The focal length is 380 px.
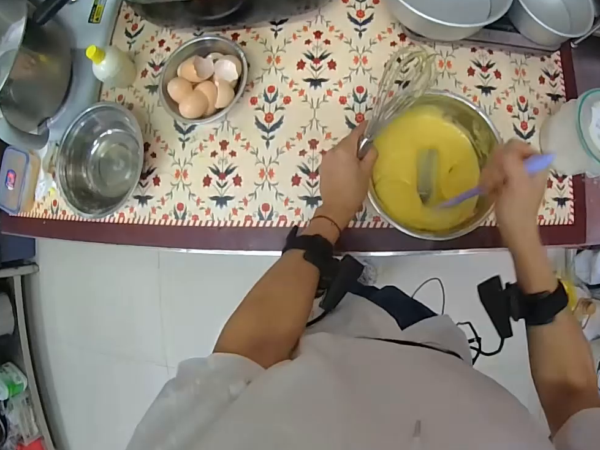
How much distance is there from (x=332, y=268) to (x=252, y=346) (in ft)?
0.486

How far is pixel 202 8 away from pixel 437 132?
1.482 ft

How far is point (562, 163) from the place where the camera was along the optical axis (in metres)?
0.534

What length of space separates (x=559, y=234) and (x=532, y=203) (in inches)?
13.37

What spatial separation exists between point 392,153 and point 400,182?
53mm

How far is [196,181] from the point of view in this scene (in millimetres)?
594

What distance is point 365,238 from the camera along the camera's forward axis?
587mm

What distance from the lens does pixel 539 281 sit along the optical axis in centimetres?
31.4

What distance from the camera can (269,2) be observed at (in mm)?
556

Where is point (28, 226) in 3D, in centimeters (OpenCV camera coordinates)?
(-56.1, 2.3, 62.5)

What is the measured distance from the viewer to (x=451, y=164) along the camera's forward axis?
54.5 centimetres

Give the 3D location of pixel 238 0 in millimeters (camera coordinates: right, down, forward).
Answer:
(-118, -370, 550)

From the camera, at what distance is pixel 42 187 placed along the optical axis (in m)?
0.610

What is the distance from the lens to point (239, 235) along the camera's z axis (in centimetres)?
58.9

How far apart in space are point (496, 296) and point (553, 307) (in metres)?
0.069

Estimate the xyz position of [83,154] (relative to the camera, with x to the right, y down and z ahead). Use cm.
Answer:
(-38.8, -11.0, 57.8)

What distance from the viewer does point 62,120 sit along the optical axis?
0.592m
